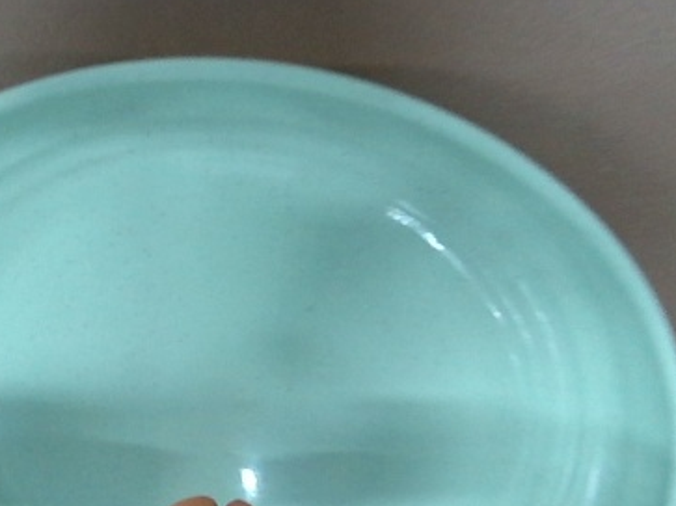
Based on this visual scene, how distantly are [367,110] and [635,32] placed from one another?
0.181 feet

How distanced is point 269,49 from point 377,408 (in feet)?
0.28

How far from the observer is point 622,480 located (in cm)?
16.5

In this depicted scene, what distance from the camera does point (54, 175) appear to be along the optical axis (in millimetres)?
137

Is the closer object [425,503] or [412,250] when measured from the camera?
[412,250]

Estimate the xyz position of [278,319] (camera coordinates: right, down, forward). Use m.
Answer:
(-0.013, 0.015, 0.158)

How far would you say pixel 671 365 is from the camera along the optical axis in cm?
14.5

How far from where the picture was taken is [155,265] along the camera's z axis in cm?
15.0

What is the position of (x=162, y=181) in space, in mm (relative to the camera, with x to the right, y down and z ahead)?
(-35, -14, 142)

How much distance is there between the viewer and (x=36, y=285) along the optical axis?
0.15 metres

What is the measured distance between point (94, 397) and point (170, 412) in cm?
1.8

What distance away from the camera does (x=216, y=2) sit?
0.438 feet

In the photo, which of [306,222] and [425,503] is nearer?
[306,222]

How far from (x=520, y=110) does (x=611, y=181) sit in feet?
0.08

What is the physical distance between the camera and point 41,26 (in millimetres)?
132

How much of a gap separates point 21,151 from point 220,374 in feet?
0.22

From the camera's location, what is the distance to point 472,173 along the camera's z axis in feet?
0.45

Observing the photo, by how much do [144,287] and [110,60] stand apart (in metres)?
0.05

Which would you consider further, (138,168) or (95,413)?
(95,413)

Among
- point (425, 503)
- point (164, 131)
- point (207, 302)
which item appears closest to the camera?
point (164, 131)

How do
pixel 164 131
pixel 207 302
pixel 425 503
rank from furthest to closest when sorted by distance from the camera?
pixel 425 503
pixel 207 302
pixel 164 131

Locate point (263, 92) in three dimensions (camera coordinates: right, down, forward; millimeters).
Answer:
(-13, -28, 125)

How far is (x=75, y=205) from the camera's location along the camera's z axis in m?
0.14
